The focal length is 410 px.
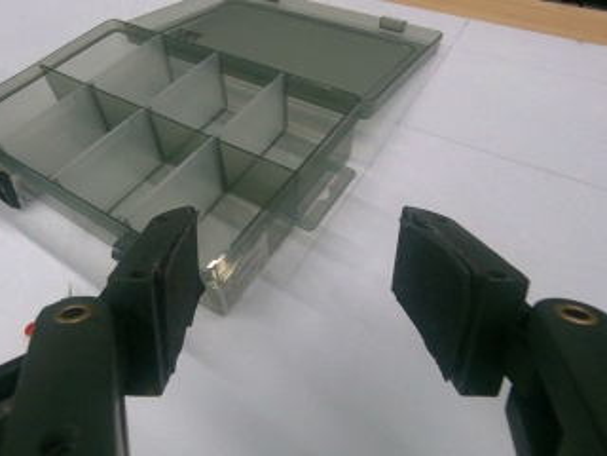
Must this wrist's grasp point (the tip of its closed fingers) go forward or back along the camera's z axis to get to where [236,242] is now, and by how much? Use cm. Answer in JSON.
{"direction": "forward", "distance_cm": 4.9}

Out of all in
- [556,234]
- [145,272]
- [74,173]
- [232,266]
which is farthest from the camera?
[556,234]

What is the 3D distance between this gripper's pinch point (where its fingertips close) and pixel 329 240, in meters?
0.10

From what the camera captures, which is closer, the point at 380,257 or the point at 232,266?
the point at 232,266

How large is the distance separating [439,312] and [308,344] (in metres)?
0.10

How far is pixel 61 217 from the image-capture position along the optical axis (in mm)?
221

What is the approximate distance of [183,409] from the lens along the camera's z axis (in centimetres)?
16.2

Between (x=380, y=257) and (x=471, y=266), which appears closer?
(x=471, y=266)

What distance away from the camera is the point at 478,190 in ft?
0.77

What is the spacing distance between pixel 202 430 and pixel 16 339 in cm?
9.9

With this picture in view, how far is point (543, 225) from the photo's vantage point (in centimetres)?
21.9

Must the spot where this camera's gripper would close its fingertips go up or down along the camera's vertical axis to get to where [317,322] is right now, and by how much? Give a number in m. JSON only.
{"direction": "down", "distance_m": 0.036}

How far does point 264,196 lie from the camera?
0.696 feet

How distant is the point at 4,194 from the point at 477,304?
0.807 ft

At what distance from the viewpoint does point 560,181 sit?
238 millimetres

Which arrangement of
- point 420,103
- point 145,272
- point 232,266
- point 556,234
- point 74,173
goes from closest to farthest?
point 145,272 < point 232,266 < point 74,173 < point 556,234 < point 420,103

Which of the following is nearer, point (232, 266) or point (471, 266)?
point (471, 266)

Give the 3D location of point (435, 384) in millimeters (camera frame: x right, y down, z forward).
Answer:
(52, 63, 170)

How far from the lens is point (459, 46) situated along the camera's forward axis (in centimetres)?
32.3

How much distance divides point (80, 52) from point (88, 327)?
265mm

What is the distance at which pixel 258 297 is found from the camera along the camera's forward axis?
19.3cm

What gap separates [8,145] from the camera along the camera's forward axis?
203 mm

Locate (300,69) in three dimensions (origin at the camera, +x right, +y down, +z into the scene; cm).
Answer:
(-0.3, -11.7, 30.6)

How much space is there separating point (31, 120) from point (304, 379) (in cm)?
19.4

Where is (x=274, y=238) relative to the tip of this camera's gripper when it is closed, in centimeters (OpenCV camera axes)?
(-1.2, -0.2, 8.2)

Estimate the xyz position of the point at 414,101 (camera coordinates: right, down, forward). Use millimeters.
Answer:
(73, -84, 282)

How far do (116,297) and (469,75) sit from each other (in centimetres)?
29.9
